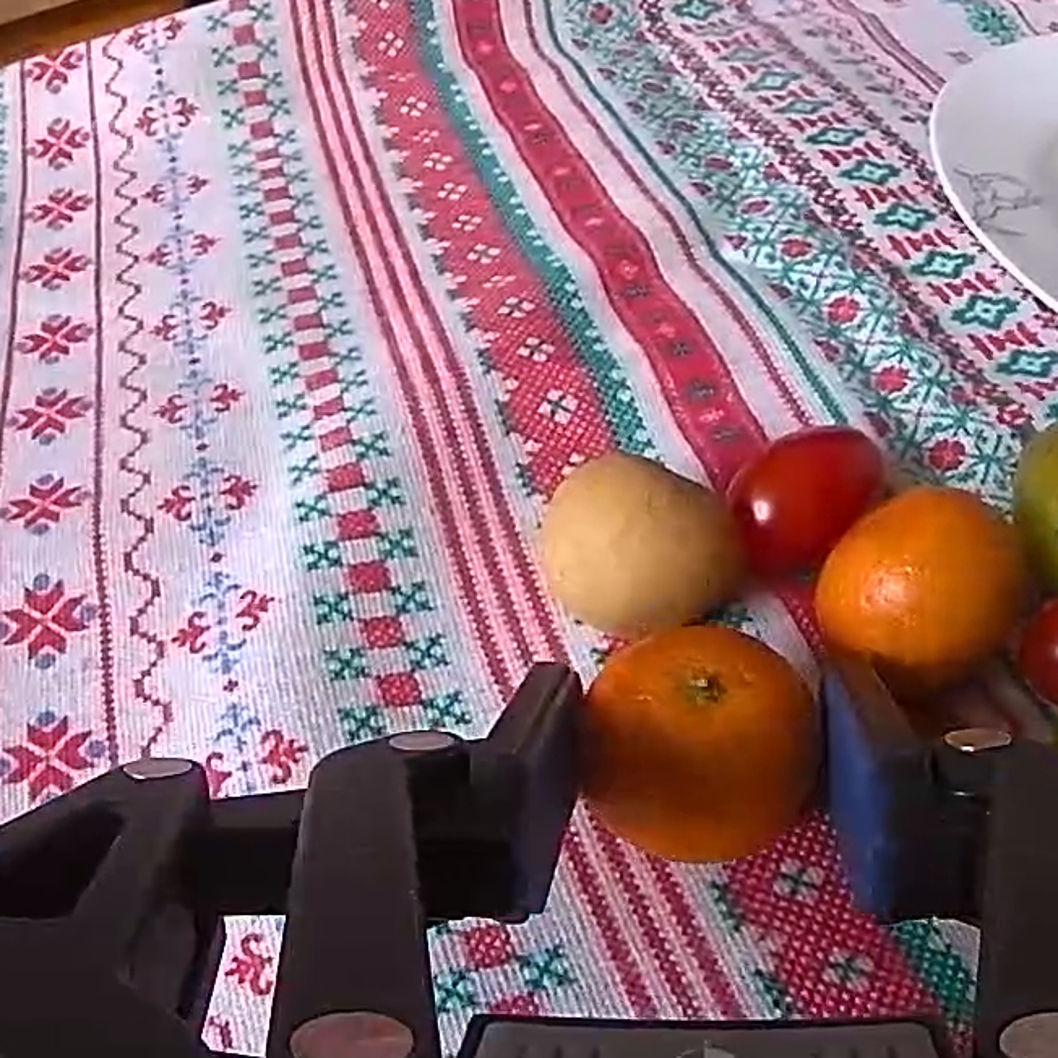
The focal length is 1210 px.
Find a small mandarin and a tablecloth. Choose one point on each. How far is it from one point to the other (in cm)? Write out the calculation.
Small mandarin: at (701, 740), depth ≈ 13.9 cm
Tablecloth: at (190, 416), depth ≈ 22.1 cm
Offset across the image ≈ 10.7 cm
Depth offset = 22.1 - 13.9 = 8.2 cm
Total distance = √(offset across the image² + depth offset²) = √(10.7² + 8.2²) = 13.5 cm
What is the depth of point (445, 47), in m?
0.34
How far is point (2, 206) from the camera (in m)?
0.28
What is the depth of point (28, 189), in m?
0.28
